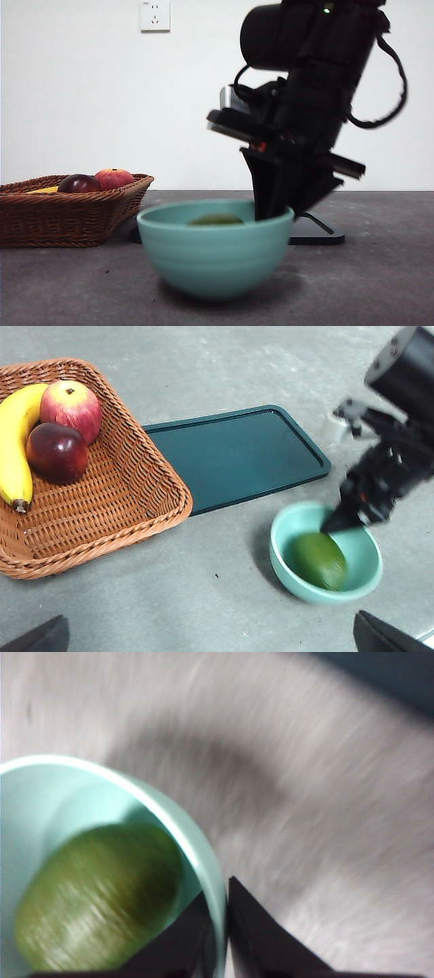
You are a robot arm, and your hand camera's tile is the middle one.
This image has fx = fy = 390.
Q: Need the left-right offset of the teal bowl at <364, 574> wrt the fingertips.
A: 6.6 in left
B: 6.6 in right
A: B: 6.6 in right
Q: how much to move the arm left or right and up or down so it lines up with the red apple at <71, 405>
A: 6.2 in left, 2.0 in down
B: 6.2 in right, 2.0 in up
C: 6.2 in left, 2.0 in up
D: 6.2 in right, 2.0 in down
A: C: 6.2 in left, 2.0 in up
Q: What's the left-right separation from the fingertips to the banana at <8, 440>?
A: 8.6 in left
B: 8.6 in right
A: A: 8.6 in left
